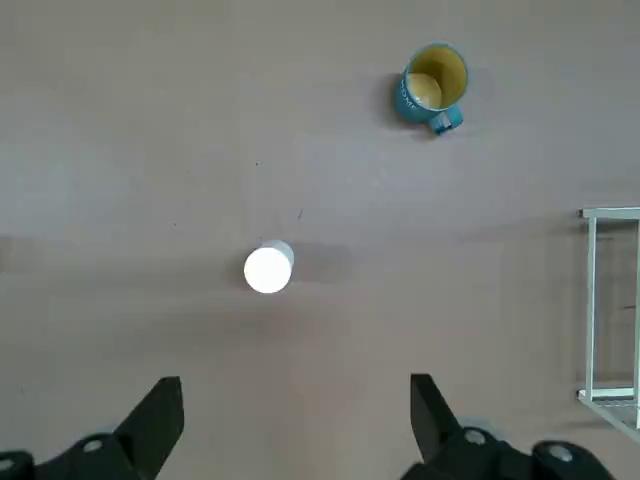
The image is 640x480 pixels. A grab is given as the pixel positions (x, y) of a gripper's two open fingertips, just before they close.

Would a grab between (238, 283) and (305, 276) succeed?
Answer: Yes

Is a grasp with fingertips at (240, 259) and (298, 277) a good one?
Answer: Yes

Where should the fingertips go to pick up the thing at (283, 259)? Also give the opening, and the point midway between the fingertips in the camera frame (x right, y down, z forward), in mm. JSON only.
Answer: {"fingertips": [[247, 248], [293, 285]], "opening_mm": 78, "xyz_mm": [-66, 33, 507]}

